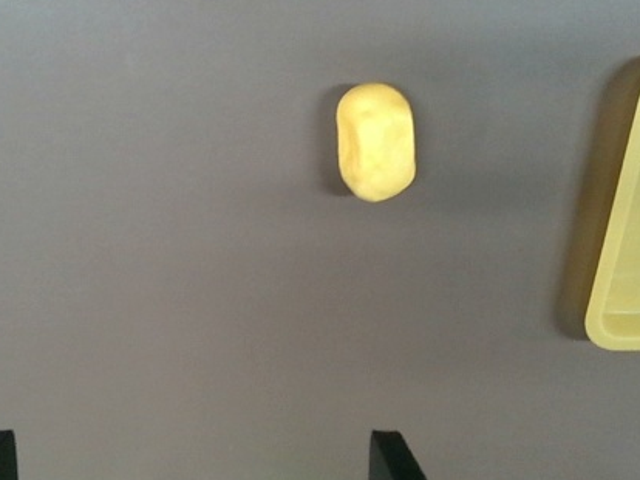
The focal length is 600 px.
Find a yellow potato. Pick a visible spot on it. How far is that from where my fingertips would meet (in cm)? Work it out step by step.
Where the fingertips would meet: pixel (194, 470), depth ≈ 16.4 cm
Yellow potato: pixel (376, 147), depth ≈ 43.8 cm
Ahead = object depth - fingertip depth = 43.8 - 16.4 = 27.4 cm
Right of the fingertips ≈ 11.6 cm
Down from the fingertips ≈ -13.2 cm
Total distance = √(ahead² + right² + down²) = √(27.4² + 11.6² + (-13.2)²) = 32.6 cm
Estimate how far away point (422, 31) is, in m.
0.456
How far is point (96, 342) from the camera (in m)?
0.562
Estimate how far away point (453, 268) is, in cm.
52.9
